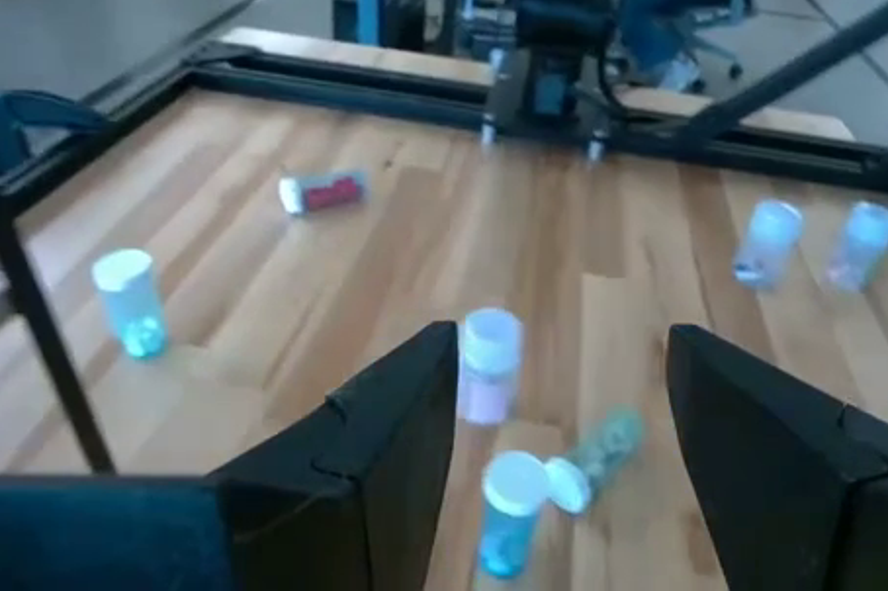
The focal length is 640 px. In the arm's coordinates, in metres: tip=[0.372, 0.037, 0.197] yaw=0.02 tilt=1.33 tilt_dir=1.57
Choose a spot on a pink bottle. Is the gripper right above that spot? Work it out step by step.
Pink bottle: pixel (488, 363)
Spot straight below the gripper: below the picture
Gap right in the picture: about -0.009 m
Gap up in the picture: about 0.156 m
Picture right, in the arm's axes = (cos(yaw), sin(yaw)) = (cos(0.02), sin(0.02)) = (1.000, 0.020)
Picture up, in the arm's axes = (-sin(yaw), cos(yaw)) = (-0.020, 1.000)
Move = gap right * picture right + gap up * picture up = -0.009 * (1.000, 0.020) + 0.156 * (-0.020, 1.000) = (-0.012, 0.156) m
Goal = tip + move = (0.372, 0.037) + (-0.012, 0.156) = (0.360, 0.193) m
Length of the move = sqrt((-0.012)^2 + 0.156^2) = 0.156 m
Lined up (within 0.02 m)? 0.156 >= 0.02, so no
